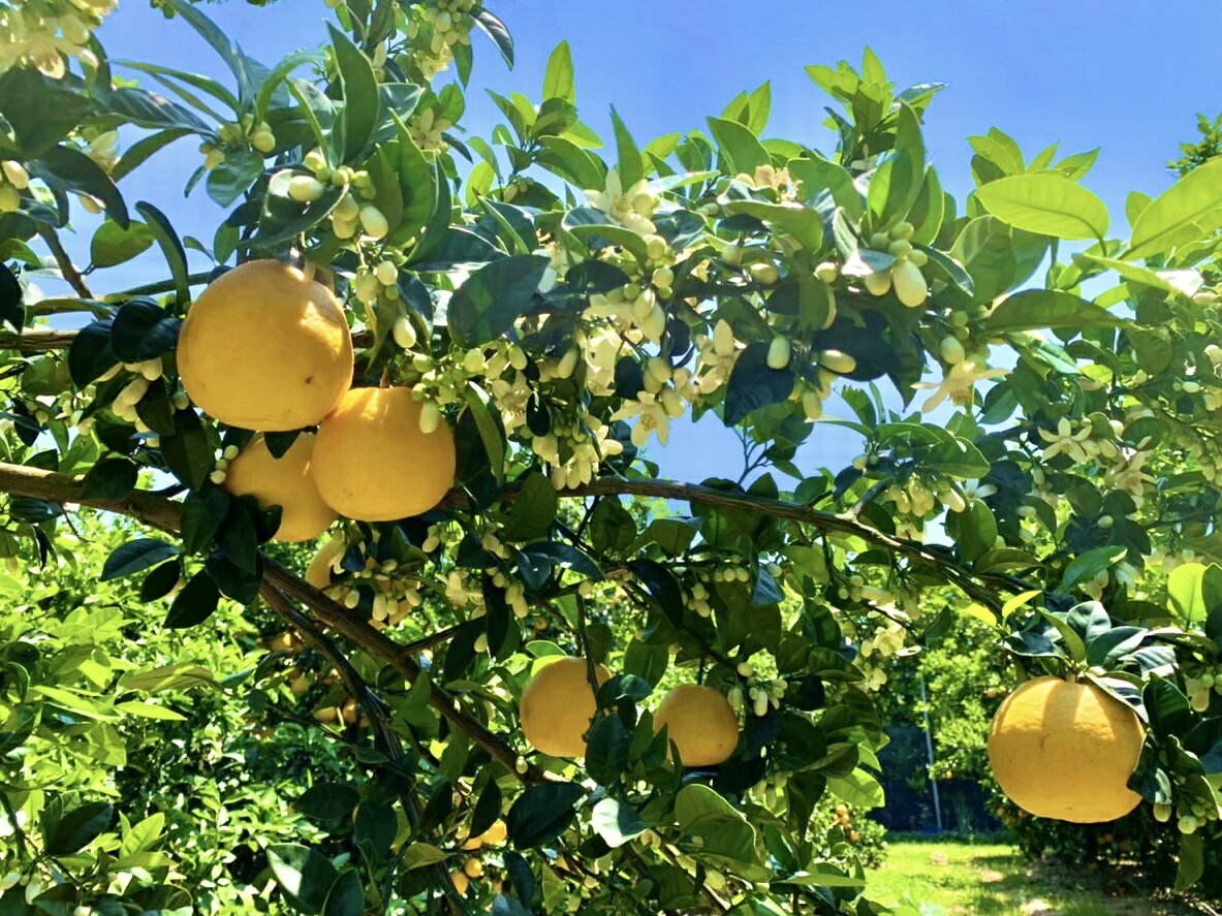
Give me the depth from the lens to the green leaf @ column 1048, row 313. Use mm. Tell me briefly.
I'd estimate 925 mm.
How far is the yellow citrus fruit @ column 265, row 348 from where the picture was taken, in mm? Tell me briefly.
Its depth is about 934 mm.
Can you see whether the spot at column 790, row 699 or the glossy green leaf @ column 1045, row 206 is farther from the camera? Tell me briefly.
Farther: the spot at column 790, row 699
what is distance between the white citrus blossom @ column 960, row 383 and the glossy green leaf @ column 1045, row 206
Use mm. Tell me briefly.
Straight line: 121 mm.
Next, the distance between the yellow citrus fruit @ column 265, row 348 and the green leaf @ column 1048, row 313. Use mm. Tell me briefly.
Looks like 479 mm.
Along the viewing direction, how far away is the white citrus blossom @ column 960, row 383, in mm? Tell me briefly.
Looks like 955 mm.
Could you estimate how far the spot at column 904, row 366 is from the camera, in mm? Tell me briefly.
Depth: 964 mm.
